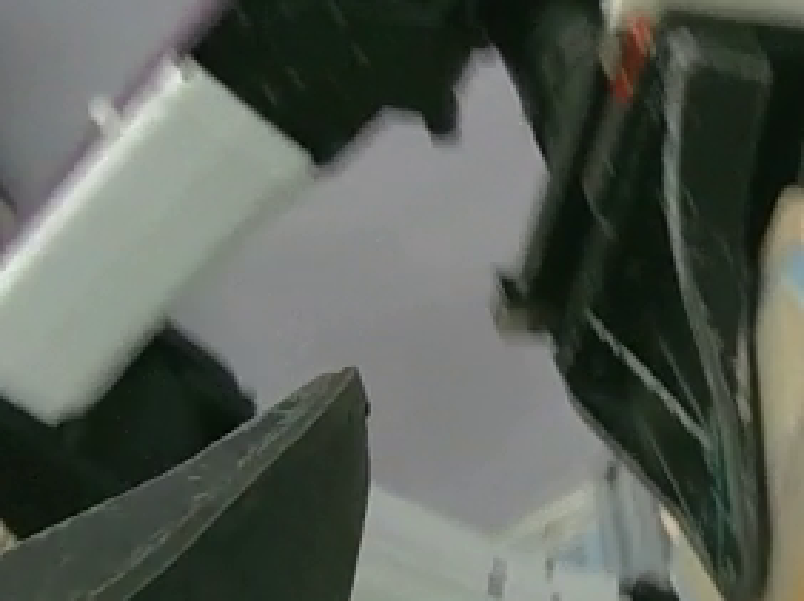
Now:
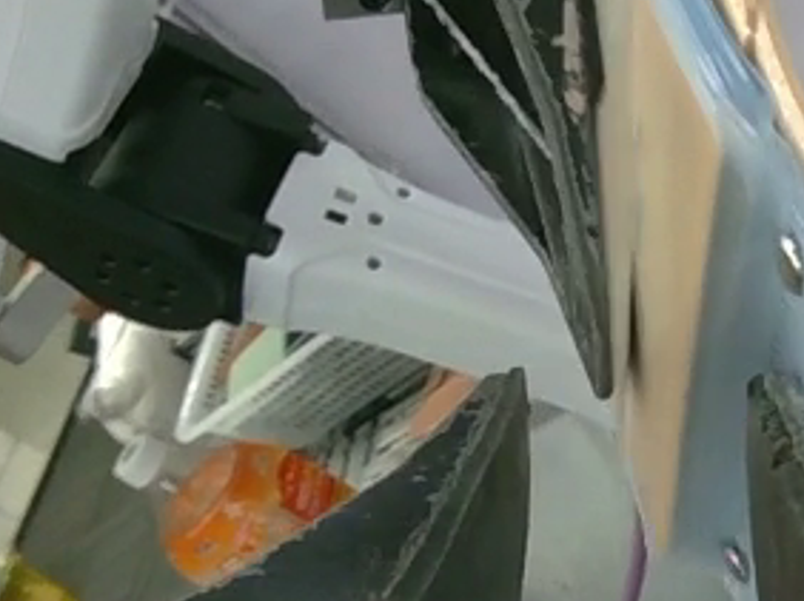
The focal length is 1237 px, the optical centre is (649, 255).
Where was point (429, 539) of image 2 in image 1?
on the gripper
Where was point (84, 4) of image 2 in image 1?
[157, 267]
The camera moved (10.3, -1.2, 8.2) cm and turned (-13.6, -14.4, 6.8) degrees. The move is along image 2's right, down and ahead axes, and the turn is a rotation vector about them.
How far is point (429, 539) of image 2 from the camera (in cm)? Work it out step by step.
In image 1: it moves with the camera, so can't triangulate
Depth by eye ≈ 9.2 cm
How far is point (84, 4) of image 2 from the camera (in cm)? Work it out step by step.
In image 1: (157, 267)
Lens distortion: small
Corrected for the turn = (157, 267) rotated by (13.6, 14.4, -6.8) degrees = (472, 15)
Parallax in x = 472 - 84 = 388 px
Pixels from centre = 472 - 649 = -177 px
Depth = (focal length * move right - pixels from centre * move ahead) / parallax = (1237 * 10.3 - (-177) * 8.2) / 388 = (12741.1 - (-1451.4)) / 388 = 14192.5 / 388 = 36.6 cm
